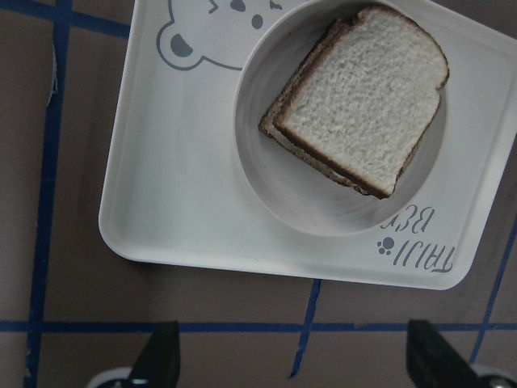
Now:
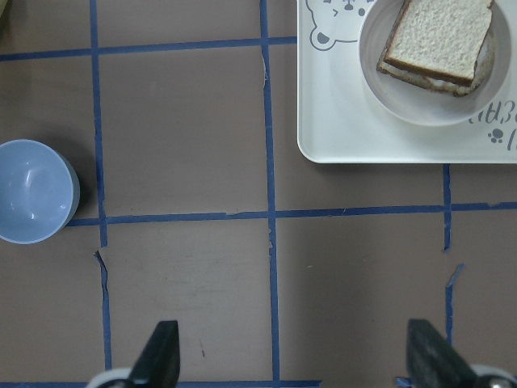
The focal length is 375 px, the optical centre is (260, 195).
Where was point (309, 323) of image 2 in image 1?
hidden
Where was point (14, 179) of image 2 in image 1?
out of view
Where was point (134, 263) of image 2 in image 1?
out of view
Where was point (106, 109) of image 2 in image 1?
out of view
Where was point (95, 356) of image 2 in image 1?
out of view
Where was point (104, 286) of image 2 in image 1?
out of view
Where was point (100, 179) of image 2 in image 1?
out of view
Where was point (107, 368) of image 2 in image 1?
out of view
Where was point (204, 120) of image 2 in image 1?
out of view
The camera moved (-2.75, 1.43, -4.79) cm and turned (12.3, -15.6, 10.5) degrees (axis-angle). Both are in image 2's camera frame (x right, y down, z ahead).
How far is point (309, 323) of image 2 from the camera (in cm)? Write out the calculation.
Same point in image 1: hidden, so can't triangulate
Depth by eye ≈ 52.1 cm
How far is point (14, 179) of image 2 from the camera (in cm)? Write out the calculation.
Same point in image 1: out of view, so can't triangulate
Depth by eye ≈ 52.2 cm
